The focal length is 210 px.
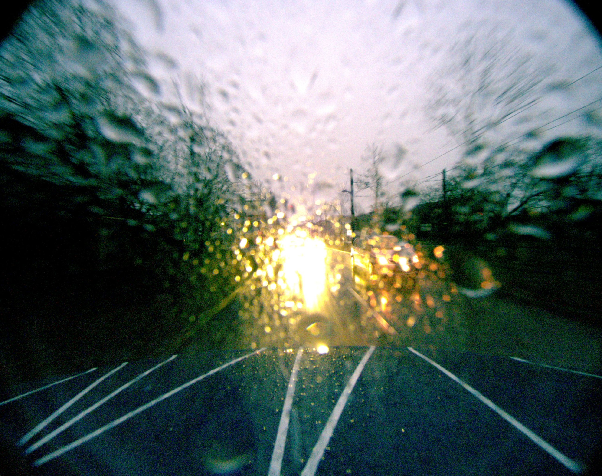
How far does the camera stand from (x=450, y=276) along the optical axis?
7.48 metres

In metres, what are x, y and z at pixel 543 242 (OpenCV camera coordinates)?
(24.90, 0.27, 21.82)

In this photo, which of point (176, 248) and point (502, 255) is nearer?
point (176, 248)

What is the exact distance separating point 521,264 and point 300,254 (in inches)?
497

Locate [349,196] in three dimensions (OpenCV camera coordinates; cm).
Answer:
(600, -552, 2666)

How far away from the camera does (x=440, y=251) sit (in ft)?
67.2

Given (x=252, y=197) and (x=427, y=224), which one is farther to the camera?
(x=427, y=224)

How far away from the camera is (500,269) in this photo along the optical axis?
9000mm

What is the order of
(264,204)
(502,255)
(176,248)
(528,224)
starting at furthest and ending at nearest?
(528,224) → (264,204) → (502,255) → (176,248)

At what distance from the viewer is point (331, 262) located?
14.1m

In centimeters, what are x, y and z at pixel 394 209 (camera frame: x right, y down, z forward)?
(1589, -527, 3624)

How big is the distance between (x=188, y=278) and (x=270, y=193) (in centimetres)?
3250

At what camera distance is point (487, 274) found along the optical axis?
8.11 metres

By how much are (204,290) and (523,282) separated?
31.2 feet

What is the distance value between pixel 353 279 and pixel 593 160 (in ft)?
102

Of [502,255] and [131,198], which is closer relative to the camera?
[131,198]

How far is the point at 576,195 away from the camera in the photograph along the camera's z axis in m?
20.2

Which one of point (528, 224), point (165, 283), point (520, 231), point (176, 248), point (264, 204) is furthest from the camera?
point (528, 224)

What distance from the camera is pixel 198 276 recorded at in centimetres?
770

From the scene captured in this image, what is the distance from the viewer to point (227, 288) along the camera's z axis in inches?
256

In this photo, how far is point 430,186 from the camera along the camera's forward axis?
142 ft

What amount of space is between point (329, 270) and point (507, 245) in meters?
25.7

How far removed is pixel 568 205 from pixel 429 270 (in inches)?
1060
